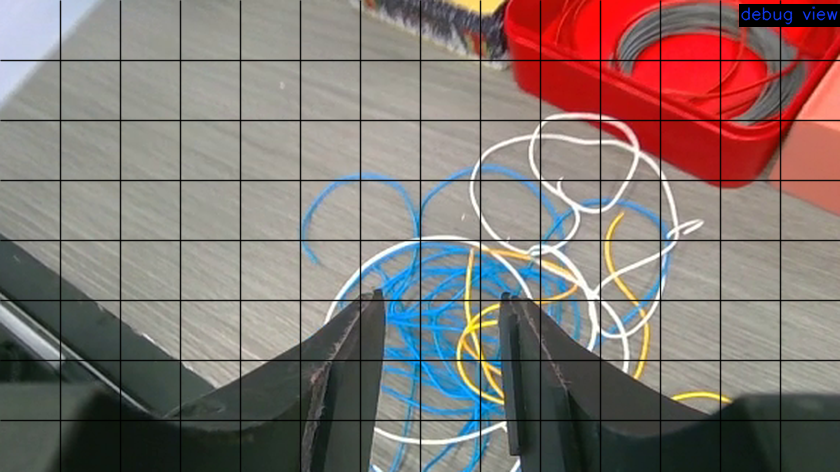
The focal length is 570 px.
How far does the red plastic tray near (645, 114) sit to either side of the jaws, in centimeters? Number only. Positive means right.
11.5
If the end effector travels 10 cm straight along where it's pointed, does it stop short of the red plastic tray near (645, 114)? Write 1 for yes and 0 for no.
1
